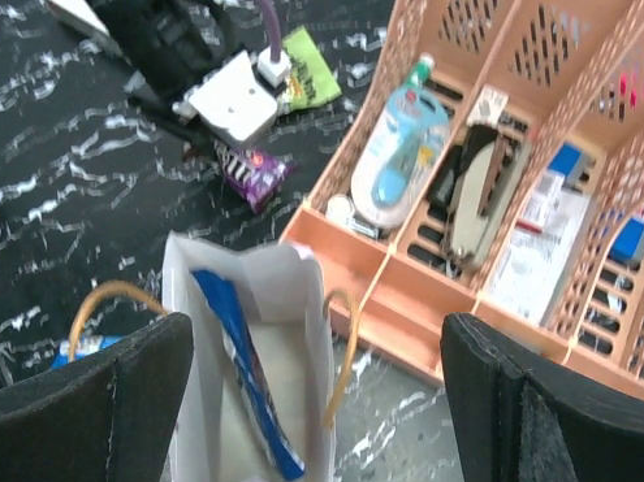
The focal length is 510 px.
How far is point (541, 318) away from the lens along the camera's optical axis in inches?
18.15

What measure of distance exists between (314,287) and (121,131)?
13.94 inches

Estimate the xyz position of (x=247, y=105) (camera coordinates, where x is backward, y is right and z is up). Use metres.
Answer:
(-0.349, -0.049, 0.090)

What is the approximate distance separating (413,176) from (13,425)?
0.469m

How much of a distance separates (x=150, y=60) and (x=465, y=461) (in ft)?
1.162

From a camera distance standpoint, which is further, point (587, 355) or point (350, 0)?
point (350, 0)

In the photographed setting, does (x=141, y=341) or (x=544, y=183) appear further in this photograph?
(x=544, y=183)

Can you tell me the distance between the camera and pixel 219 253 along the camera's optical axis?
0.295 meters

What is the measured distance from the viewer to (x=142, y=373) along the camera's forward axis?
0.108 metres

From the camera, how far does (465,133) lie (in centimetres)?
54.1

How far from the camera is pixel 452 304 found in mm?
433

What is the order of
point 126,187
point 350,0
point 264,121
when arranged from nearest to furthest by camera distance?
point 264,121
point 126,187
point 350,0

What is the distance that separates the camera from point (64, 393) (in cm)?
8.4

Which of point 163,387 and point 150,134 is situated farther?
point 150,134

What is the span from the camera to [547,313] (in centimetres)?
46.2

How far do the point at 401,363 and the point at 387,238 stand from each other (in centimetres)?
12.6

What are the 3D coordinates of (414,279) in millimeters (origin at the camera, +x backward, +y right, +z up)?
(-431, 79, -33)

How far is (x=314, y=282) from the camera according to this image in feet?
0.968

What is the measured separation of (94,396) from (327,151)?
0.478m

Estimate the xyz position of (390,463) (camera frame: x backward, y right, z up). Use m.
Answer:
(-0.434, 0.060, -0.194)

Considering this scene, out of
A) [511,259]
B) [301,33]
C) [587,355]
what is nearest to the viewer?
[587,355]

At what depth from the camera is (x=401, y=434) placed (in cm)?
44.2

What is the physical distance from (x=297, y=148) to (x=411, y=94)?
133 millimetres
